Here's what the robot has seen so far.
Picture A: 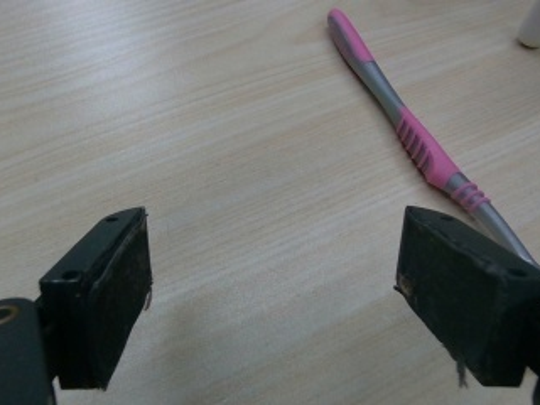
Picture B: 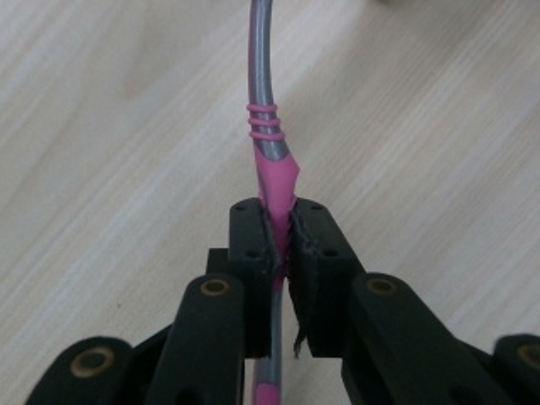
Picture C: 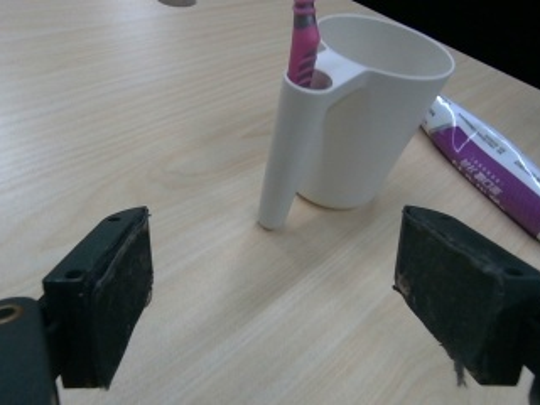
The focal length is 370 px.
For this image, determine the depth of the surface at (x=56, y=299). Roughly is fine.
About 6 cm.
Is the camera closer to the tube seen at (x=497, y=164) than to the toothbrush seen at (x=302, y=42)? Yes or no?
No.
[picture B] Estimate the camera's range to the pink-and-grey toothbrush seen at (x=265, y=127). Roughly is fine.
It's about 9 cm away.
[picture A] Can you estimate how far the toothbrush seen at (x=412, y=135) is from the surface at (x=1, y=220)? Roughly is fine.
Roughly 17 cm in a straight line.
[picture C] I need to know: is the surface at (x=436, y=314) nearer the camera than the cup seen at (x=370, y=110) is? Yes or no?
Yes.
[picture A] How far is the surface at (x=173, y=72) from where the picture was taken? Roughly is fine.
18 cm, roughly.
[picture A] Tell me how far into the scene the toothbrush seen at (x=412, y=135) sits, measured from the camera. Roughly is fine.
The depth is 16 cm.
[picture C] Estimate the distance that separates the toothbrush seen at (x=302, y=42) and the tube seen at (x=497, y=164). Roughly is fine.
Roughly 21 cm in a straight line.
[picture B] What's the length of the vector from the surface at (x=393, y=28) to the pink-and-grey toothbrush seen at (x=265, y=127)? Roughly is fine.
Around 10 cm.
